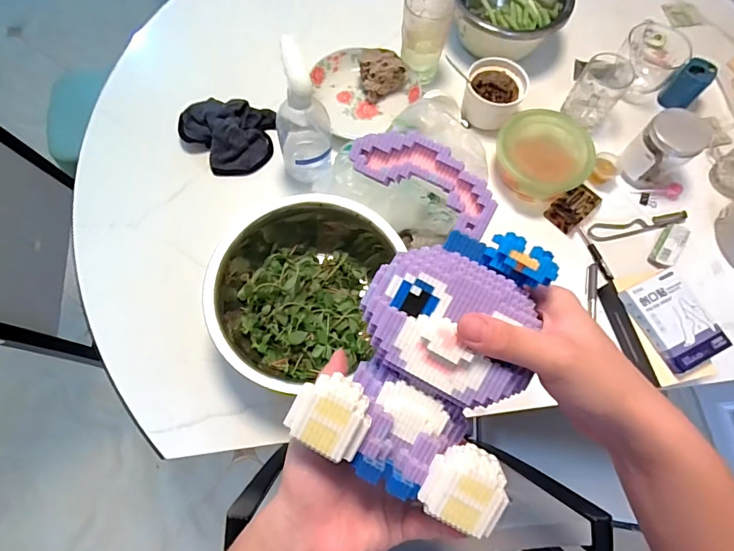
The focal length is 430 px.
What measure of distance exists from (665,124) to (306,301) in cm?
58.7

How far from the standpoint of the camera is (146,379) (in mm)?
573

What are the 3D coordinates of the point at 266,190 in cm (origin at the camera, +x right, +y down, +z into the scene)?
(-16.3, -13.8, 69.2)

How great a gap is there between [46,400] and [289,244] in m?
1.145

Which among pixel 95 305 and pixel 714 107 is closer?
pixel 95 305

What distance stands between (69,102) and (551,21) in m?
1.087

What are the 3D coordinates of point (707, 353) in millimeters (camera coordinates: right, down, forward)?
(430, 98, 539)

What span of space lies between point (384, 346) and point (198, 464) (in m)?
1.182

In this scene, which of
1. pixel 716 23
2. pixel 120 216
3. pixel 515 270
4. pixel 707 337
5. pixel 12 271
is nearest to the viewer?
pixel 515 270

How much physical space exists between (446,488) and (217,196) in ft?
1.915

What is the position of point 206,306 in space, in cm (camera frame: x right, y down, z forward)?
(-19.1, 3.7, 50.5)

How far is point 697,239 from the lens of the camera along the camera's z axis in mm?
663

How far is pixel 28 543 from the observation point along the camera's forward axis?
1106 mm

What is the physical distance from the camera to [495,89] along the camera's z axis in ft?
2.424

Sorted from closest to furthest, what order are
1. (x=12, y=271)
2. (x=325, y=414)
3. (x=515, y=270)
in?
(x=325, y=414), (x=515, y=270), (x=12, y=271)

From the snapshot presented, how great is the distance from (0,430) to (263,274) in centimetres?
121.6

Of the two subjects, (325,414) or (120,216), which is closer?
(325,414)

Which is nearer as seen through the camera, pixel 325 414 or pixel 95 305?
pixel 325 414

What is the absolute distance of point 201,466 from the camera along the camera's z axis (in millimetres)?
1214

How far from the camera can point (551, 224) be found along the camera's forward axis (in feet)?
2.216

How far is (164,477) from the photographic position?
1183mm

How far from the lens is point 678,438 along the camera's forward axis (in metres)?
0.232

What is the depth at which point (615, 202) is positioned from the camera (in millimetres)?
687
